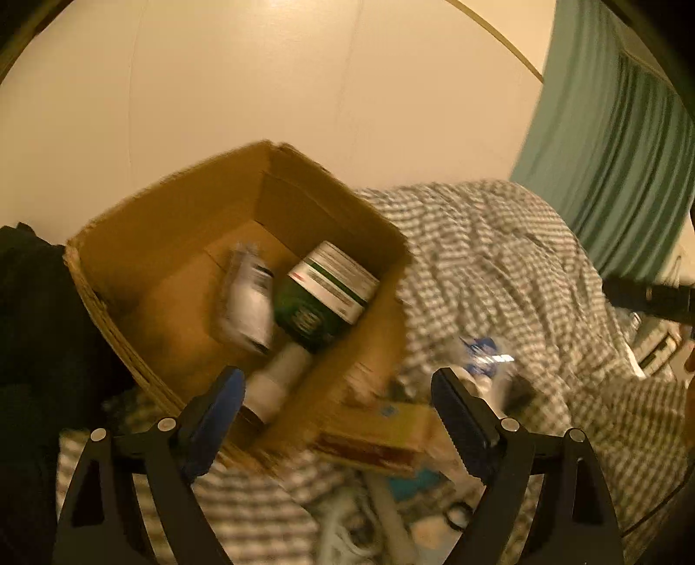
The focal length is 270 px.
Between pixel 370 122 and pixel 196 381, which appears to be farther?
pixel 370 122

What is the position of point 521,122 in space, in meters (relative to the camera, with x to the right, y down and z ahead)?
(0.614, -0.589, 0.601)

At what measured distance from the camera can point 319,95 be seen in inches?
14.40

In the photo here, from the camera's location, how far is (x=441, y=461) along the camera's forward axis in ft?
0.709

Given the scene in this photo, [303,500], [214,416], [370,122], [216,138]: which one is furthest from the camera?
[370,122]

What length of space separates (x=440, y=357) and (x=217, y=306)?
0.997 ft

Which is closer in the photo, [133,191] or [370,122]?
[133,191]

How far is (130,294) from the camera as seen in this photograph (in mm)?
224

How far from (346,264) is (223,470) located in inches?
9.92

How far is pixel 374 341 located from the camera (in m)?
0.194

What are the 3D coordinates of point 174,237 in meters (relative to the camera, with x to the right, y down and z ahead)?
(-0.180, -0.065, 0.247)

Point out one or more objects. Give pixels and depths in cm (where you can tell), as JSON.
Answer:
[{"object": "white packet", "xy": [248, 300]}, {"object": "open brown cardboard box", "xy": [174, 226], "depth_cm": 23.4}, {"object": "white banded label", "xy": [324, 291], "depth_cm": 27.0}, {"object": "white cylindrical bottle", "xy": [278, 383]}, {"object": "plain cream wall", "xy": [304, 87], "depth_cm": 34.3}, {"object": "teal curtain", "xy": [617, 152]}]

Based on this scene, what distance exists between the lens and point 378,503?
21.0 centimetres

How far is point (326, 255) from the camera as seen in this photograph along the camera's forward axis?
0.296m

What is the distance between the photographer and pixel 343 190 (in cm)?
28.9

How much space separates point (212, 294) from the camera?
30.5cm

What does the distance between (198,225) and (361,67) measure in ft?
1.283

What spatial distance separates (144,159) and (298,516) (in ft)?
1.670
